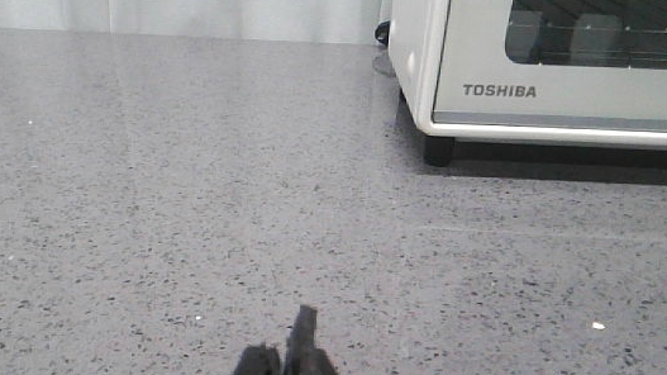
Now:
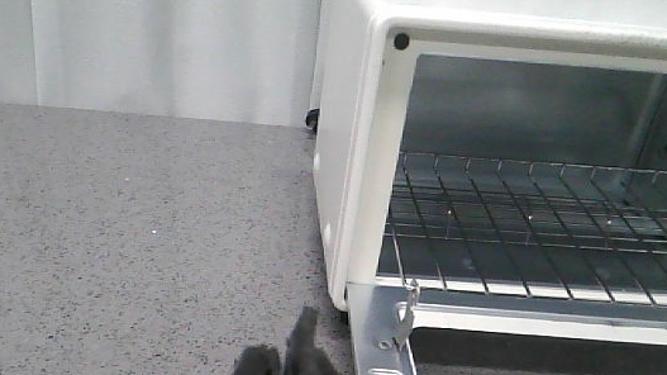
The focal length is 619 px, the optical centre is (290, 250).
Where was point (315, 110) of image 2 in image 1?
[386, 22]
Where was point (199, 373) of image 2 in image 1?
[280, 196]
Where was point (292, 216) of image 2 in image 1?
[367, 99]
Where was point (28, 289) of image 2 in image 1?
[107, 143]
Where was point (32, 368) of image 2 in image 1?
[114, 190]
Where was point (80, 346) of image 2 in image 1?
[160, 178]
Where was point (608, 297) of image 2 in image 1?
out of view
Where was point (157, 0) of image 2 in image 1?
out of view
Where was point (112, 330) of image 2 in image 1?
[190, 168]
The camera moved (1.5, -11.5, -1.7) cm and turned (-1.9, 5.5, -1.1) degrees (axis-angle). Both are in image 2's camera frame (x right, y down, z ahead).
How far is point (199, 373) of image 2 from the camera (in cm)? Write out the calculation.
Match in image 1: (280, 196)
Lens distortion: small
Corrected for the turn = (280, 196) rotated by (1.9, -5.5, 1.1) degrees = (221, 174)
Shift in y = 174 - 373 = -199 px
Pixels from centre = 174 - 250 = -76 px
Depth = (focal length * move down - pixels from centre * move ahead) / shift = (619 * (-11.5) - (-76) * (-1.7)) / (-199) = (-7118.5 - 129.2) / (-199) = -7247.7 / (-199) = 36.4 cm
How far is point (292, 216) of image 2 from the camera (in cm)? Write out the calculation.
Match in image 1: (367, 99)
Lens distortion: small
Corrected for the turn = (367, 99) rotated by (1.9, -5.5, 1.1) degrees = (311, 79)
Shift in y = 79 - 216 = -137 px
Pixels from centre = 79 - 250 = -171 px
Depth = (focal length * move down - pixels from centre * move ahead) / shift = (619 * (-11.5) - (-171) * (-1.7)) / (-137) = (-7118.5 - 290.7) / (-137) = -7409.2 / (-137) = 54.1 cm
